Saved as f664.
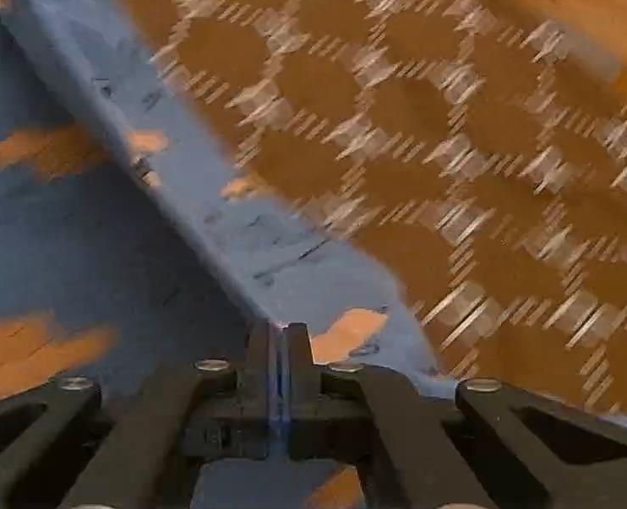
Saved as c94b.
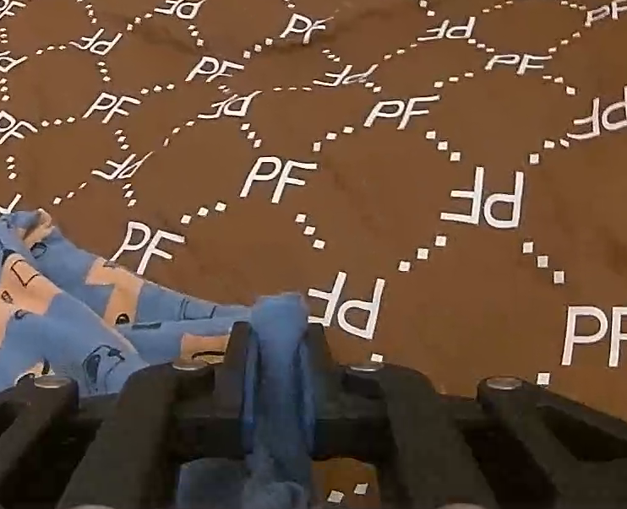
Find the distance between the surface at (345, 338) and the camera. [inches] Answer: I'd say 9.5 inches.
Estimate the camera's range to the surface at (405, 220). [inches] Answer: It's about 10.3 inches away.
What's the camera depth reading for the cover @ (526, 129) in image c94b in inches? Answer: It's 10.4 inches away.
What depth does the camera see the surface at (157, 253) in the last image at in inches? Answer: The surface at (157, 253) in the last image sits about 11.1 inches away.
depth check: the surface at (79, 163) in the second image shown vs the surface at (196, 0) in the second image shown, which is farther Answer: The surface at (196, 0) in the second image shown, I'd say.
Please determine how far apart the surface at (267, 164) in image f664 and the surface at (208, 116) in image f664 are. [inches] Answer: Close to 2.0 inches.
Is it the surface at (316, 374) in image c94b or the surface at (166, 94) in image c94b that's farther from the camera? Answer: The surface at (166, 94) in image c94b is more distant.
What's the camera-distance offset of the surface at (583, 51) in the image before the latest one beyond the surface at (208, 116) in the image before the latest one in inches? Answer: Around 3.5 inches, I think.
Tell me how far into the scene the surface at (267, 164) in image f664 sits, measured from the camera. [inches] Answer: 15.7 inches or so.
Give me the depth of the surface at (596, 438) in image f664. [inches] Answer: Depth: 3.0 inches.
